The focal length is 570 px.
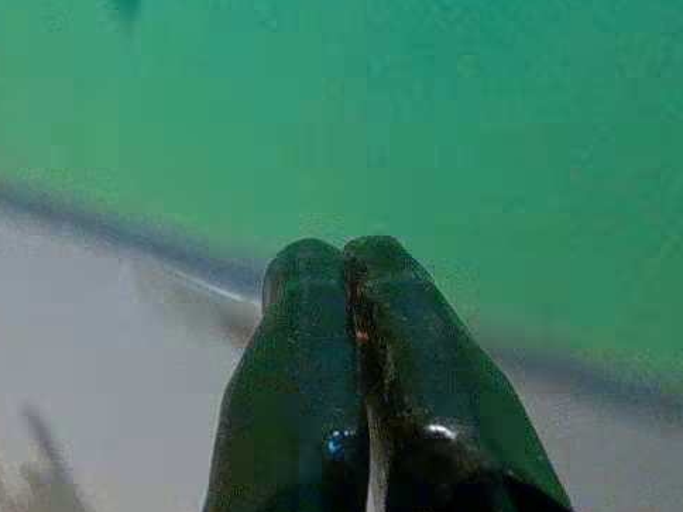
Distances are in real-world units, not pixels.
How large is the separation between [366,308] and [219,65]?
150 mm

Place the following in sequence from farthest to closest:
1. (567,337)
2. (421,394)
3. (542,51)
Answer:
(567,337), (542,51), (421,394)

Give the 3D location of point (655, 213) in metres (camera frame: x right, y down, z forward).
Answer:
(0.103, -0.014, 0.194)

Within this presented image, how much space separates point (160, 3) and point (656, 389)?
24.9cm

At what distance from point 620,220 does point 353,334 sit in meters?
0.158

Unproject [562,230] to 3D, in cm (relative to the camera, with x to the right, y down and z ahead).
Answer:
(7.7, -0.9, 20.6)

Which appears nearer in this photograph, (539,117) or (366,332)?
(366,332)

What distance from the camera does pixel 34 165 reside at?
0.849 feet

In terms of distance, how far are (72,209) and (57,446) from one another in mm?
283

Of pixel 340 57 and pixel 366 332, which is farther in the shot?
pixel 340 57

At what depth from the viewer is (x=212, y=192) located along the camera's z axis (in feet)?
0.779

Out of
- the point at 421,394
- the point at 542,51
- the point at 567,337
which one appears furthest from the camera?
the point at 567,337

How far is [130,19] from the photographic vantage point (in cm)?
19.5

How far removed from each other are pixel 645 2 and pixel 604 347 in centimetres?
13.8

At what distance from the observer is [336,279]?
8.0cm

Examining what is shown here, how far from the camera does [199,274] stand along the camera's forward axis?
0.277 meters

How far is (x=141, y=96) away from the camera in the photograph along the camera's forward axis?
8.49 inches

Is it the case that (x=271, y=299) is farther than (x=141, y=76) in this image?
No

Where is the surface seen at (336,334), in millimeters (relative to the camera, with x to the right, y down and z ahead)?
(-1, 9, 69)

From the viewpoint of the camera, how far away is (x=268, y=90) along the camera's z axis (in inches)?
7.84

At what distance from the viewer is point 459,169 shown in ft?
0.654

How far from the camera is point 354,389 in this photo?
0.210 feet

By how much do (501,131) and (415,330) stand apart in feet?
0.439
